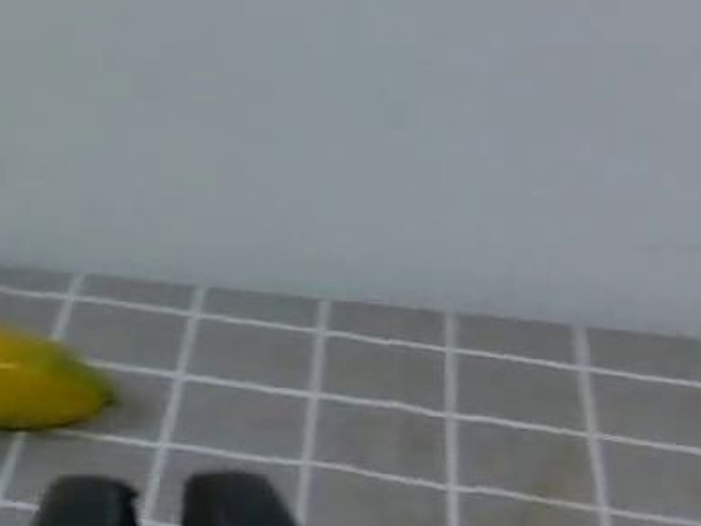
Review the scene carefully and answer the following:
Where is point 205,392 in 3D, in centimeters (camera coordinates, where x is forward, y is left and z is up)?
(56.3, 5.0, -4.5)

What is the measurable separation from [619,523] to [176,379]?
0.153 meters

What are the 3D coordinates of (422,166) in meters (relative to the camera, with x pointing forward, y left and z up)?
(0.589, -0.025, 0.035)

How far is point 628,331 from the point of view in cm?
61.8

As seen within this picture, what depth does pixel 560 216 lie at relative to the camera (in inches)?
23.50

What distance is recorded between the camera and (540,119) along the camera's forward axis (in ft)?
1.885

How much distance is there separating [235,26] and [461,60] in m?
0.078

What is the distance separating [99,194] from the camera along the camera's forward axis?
23.74 inches

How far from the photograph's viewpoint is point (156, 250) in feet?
2.023

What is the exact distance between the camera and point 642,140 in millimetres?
577

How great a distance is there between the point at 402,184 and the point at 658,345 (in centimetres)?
10.9

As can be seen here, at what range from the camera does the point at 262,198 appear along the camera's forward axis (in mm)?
601

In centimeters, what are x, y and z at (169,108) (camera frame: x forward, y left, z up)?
(58.0, 6.4, 5.5)

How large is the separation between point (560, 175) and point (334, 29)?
0.315 feet

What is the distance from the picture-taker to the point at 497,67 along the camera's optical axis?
1.848 feet

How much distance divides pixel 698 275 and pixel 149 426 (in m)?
0.206

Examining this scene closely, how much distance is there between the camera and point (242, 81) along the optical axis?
57.3 cm

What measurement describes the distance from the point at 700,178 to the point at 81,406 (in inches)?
8.93
